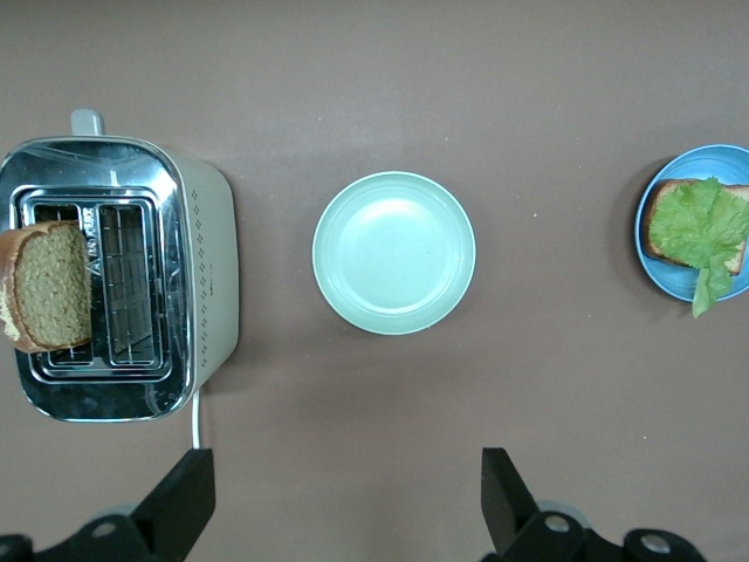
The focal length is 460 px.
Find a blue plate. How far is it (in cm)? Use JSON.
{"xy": [393, 246], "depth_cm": 56.9}
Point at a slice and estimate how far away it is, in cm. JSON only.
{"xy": [45, 283], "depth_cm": 35.8}
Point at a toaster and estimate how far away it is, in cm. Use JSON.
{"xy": [152, 210], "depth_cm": 38.0}
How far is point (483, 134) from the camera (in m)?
0.561
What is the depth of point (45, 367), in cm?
38.8
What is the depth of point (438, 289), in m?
0.575
